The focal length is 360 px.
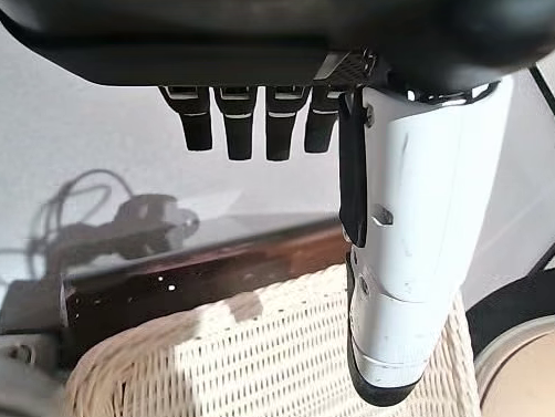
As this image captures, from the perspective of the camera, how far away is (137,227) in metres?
0.62

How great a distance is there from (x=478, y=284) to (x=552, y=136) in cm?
57.0

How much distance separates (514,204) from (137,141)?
1.10 meters

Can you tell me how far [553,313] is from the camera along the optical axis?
0.44 m

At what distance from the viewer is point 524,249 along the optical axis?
1.12 metres

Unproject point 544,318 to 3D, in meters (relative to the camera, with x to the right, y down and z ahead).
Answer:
(0.312, 0.127, 0.442)

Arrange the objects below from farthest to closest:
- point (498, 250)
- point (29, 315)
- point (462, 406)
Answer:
point (498, 250)
point (29, 315)
point (462, 406)

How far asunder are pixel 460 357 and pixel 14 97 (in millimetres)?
728

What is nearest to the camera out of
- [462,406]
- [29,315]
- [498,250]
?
[462,406]

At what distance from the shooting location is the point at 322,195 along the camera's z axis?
0.81 meters

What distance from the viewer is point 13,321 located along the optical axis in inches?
20.38

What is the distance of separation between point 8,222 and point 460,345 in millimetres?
627

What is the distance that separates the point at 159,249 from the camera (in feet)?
2.06

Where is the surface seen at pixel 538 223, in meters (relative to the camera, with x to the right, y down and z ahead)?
(0.809, 0.046, 1.148)

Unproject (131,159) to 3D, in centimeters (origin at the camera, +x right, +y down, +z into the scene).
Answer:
(-26.6, -8.8, 63.1)

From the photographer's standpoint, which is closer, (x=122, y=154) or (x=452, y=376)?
(x=452, y=376)

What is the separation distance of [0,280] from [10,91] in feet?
1.00

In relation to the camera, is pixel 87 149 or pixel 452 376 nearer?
pixel 452 376

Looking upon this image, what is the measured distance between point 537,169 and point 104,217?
125.4 centimetres

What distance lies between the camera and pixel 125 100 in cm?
64.3

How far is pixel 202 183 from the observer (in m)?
0.69

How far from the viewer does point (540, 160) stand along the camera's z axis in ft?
3.81

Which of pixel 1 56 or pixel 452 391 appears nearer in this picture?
pixel 452 391
